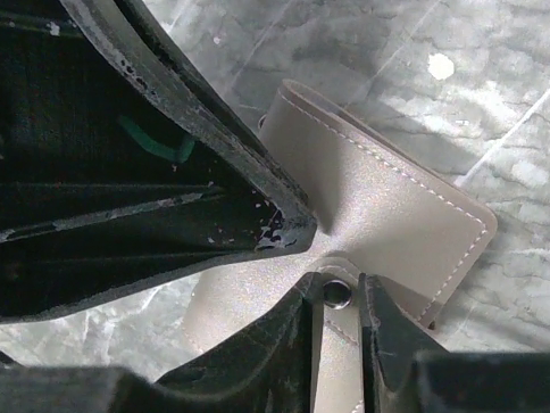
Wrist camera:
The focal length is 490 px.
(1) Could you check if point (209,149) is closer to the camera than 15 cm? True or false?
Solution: true
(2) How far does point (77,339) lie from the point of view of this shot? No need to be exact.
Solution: 26 cm
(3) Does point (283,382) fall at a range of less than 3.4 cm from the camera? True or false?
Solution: false
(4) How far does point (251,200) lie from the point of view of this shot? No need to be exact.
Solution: 13 cm
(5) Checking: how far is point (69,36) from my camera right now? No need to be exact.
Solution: 9 cm
